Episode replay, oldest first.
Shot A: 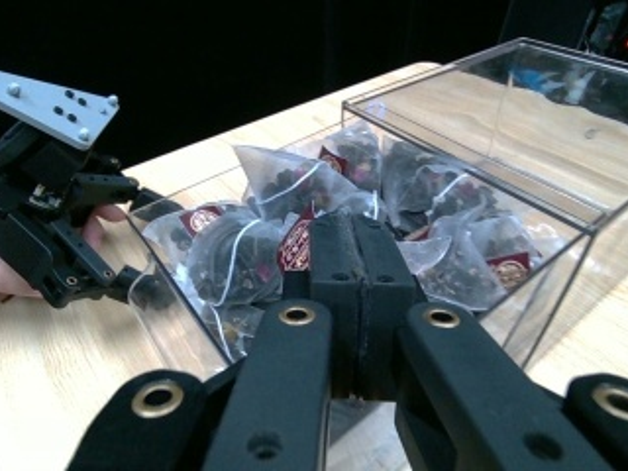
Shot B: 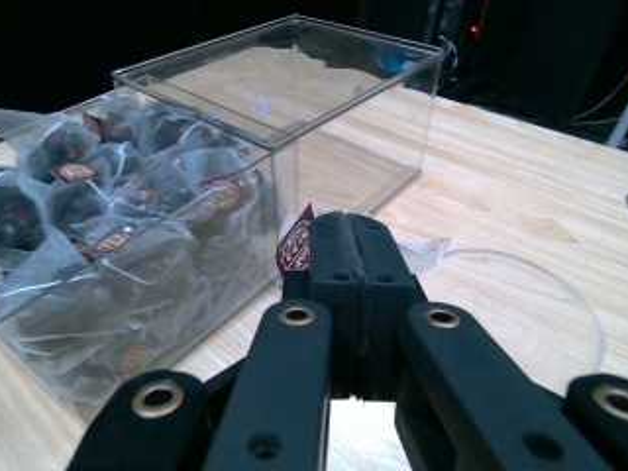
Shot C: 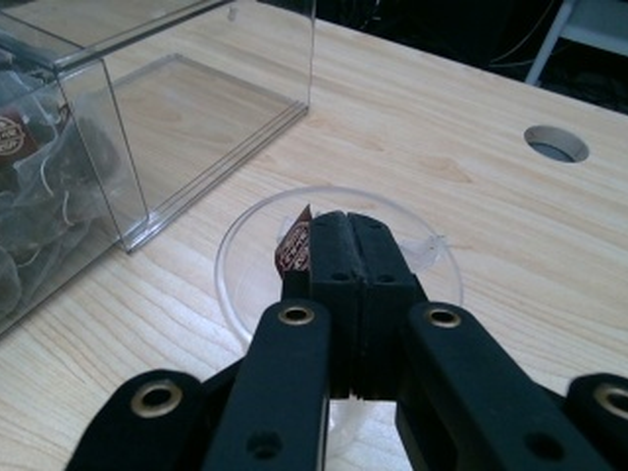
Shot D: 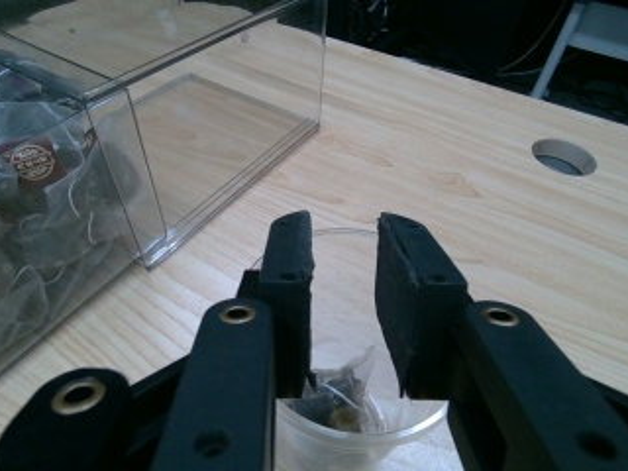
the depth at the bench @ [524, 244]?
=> Roughly 10.9 in.
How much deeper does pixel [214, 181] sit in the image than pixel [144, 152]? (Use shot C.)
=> Roughly 2.5 in.
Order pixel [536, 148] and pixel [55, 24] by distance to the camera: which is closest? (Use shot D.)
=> Pixel [55, 24], I think.
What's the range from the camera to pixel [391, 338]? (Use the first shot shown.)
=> 3.3 in, roughly.
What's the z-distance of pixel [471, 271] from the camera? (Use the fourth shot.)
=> Around 10.2 in.
